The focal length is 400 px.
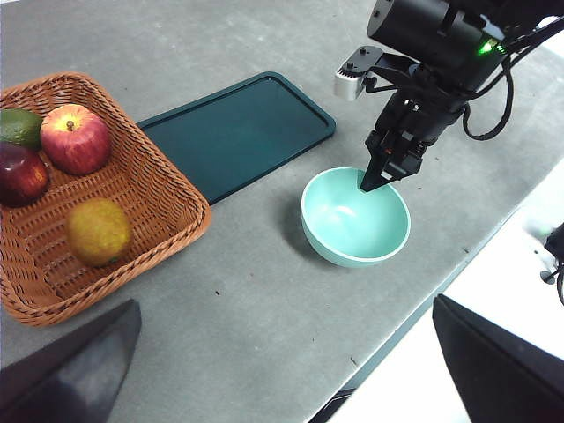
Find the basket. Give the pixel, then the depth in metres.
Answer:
(167,206), 0.447 metres

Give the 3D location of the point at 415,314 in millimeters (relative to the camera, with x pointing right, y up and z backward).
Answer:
(145, -117, -458)

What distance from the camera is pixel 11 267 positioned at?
0.364 m

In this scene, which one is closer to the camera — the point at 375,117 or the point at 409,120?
the point at 409,120

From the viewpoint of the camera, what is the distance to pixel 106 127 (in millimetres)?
455

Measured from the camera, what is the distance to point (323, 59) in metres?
0.716

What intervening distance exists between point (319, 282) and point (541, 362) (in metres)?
0.379

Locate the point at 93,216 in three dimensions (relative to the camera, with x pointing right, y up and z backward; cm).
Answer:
(-19.0, -0.4, -39.3)

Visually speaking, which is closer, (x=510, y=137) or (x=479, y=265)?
(x=479, y=265)

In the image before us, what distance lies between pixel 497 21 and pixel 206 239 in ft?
1.163

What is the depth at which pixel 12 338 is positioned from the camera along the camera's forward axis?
1.216 feet

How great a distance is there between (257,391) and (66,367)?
1.062ft

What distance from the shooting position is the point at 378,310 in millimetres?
449

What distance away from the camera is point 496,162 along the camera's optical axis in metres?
0.631

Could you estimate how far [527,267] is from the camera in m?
0.518

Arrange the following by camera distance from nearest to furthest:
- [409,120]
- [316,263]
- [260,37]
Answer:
[409,120] → [316,263] → [260,37]

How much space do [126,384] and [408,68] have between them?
40.4cm

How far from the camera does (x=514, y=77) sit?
2.585 feet
